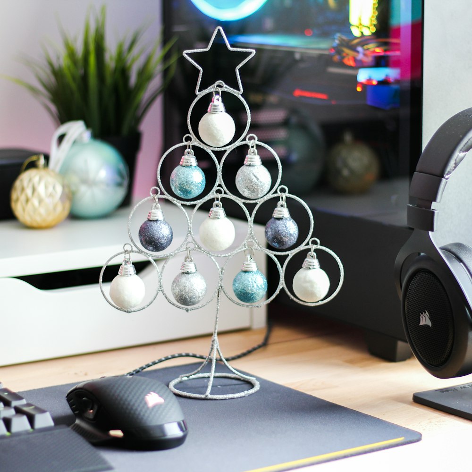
### Could you tell me whether the star tree topper at (x=229, y=48) would fit into a gap 0.092 ft wide?
no

### Find the true width of the gold textured bauble at (x=40, y=196).
about 0.2 ft

### Check which of the star tree topper at (x=229, y=48) and the gold textured bauble at (x=40, y=196) is farther from the camera.
the gold textured bauble

### I need the actual distance from the star tree topper at (x=229, y=48) to the black plant pot at (x=128, y=156), not the on-screen one.
about 1.4 ft

### Is the mint green bauble at (x=95, y=178)'s width under 0.16 ft?
no

